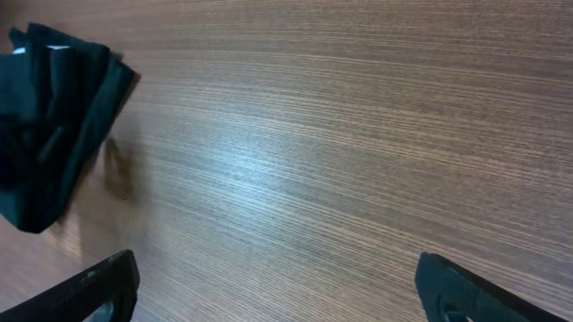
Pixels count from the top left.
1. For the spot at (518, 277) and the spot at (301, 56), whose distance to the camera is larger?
the spot at (301, 56)
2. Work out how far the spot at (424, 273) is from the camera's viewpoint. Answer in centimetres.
roughly 9.2cm
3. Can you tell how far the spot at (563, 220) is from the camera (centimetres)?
roughly 17.8cm
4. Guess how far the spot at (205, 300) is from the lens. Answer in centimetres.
roughly 26.7cm
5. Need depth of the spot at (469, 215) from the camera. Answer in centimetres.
roughly 19.9cm
